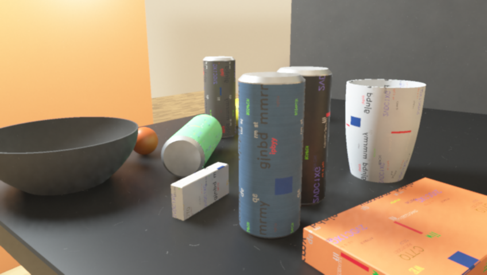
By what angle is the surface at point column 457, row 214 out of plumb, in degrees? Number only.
90

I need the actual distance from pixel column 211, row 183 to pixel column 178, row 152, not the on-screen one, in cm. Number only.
8.1

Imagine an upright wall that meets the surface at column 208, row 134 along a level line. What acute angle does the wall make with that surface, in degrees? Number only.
37

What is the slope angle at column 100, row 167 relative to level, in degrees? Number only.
58

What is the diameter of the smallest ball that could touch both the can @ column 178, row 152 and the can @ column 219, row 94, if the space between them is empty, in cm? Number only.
4.7

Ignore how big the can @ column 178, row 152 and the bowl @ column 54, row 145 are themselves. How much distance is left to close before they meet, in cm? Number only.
3.2

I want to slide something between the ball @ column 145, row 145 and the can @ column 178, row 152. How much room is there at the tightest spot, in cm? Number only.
3.6

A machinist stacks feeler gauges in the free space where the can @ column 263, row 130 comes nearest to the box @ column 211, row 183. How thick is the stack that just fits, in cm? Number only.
4.5

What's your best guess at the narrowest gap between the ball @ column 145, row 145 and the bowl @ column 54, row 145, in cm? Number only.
2.3

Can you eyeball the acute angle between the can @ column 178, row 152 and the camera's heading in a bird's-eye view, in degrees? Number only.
6

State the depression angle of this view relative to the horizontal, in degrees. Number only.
15

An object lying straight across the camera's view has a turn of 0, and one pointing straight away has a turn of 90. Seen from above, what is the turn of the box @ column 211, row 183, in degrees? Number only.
58

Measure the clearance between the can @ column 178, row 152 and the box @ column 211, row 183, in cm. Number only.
4.0

